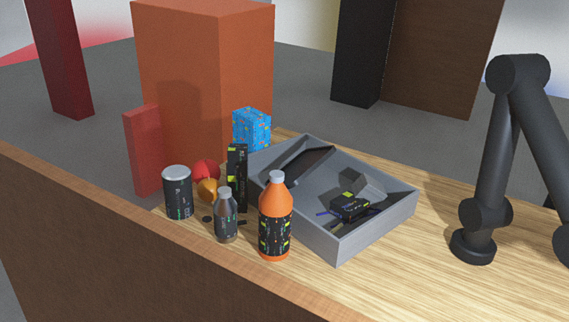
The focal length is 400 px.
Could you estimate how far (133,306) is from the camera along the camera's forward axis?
49.6cm

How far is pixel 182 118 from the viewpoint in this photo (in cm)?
230.7

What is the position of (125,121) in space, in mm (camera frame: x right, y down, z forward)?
(-894, -220, 2247)

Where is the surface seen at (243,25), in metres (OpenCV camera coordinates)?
(-0.213, -0.698, 2.067)

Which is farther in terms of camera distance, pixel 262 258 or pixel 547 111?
pixel 262 258

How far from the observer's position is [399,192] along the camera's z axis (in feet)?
3.373

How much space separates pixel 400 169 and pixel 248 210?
1.639ft

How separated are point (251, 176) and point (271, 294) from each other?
31.74 inches

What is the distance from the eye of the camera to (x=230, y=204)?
857mm

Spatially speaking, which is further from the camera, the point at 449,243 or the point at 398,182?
the point at 398,182

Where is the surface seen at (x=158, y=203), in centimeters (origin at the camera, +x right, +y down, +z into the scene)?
(-77.1, 26.1, 245.5)

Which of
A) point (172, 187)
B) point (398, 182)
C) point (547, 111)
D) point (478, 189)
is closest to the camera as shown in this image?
point (547, 111)

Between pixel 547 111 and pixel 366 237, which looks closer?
pixel 547 111

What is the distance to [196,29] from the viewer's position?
197.9cm

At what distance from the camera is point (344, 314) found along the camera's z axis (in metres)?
0.321

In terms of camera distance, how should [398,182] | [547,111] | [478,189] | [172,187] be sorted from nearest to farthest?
[547,111]
[478,189]
[172,187]
[398,182]

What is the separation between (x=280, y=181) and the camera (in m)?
0.779

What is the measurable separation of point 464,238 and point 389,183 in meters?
0.231

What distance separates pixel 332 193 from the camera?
3.554ft

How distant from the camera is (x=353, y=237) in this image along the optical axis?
84.2cm

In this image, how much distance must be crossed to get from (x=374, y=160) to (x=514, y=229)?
0.428m

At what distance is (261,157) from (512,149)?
622 mm

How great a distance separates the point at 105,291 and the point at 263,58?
1.957 m
